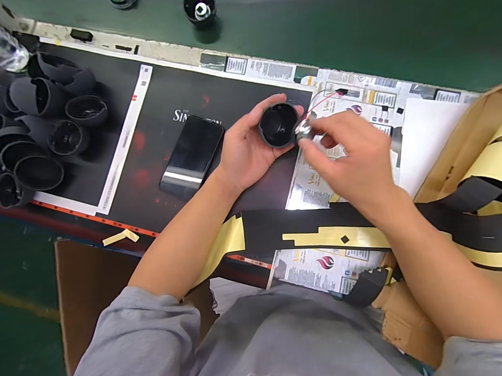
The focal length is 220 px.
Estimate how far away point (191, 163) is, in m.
0.383
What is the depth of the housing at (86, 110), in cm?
39.6
